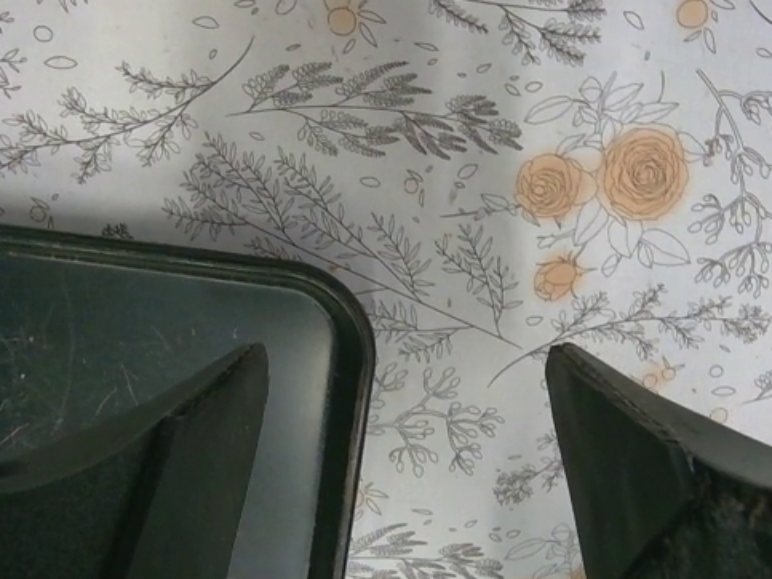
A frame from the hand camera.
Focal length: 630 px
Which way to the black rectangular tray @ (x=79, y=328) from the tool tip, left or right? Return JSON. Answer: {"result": "left"}
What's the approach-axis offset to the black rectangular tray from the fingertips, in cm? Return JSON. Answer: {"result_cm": 6.6}
